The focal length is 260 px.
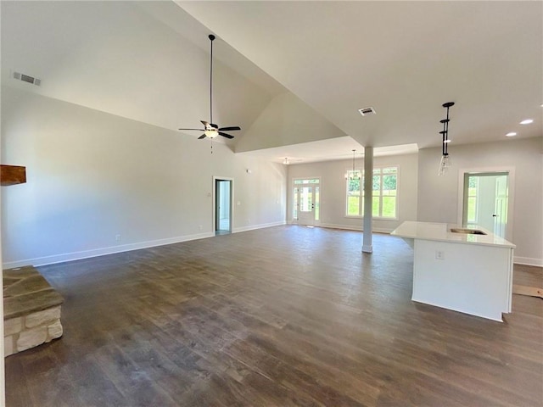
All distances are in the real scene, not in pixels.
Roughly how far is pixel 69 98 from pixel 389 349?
262 inches

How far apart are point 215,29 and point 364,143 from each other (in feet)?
15.2

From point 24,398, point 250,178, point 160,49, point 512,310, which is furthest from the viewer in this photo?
point 250,178

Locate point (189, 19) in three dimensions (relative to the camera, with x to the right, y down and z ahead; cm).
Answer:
(-131, -295, 421)

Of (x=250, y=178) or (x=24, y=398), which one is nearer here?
(x=24, y=398)

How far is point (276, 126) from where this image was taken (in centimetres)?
773

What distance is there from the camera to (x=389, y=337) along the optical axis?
2.74 meters

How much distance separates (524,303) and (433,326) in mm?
1708

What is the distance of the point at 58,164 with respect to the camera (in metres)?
5.09

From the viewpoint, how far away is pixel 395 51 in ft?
7.97

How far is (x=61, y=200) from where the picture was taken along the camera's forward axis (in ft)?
16.9

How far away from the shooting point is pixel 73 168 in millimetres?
5270

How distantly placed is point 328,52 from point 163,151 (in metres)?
5.51

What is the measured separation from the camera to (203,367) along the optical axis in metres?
2.35

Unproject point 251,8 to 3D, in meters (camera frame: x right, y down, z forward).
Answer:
(-0.15, -1.49, 2.00)

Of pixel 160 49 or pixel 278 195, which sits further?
pixel 278 195

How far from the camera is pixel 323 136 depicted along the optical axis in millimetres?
6637

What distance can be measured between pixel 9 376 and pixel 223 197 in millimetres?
9682

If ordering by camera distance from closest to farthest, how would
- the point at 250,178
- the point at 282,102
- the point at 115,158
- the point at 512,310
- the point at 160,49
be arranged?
the point at 512,310
the point at 160,49
the point at 115,158
the point at 282,102
the point at 250,178

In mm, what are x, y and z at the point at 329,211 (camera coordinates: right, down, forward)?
(2348, 326, 10625)

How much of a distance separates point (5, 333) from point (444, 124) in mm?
6330

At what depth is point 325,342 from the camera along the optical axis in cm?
267

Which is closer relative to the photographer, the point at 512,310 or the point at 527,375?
the point at 527,375
